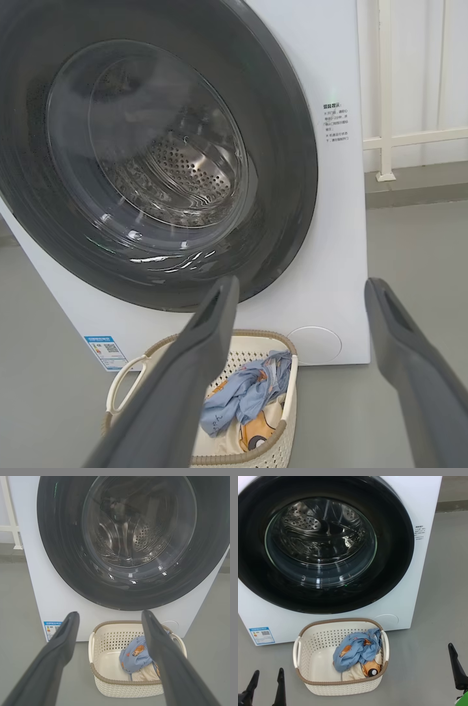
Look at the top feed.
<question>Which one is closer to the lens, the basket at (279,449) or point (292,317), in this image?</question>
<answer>basket at (279,449)</answer>
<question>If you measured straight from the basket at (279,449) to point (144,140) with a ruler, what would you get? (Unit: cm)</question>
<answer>47.9</answer>
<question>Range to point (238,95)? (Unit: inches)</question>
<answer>14.8</answer>
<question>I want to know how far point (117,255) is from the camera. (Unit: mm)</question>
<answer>539</answer>
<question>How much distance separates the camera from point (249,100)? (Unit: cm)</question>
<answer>37.1</answer>
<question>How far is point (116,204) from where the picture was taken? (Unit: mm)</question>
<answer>559</answer>
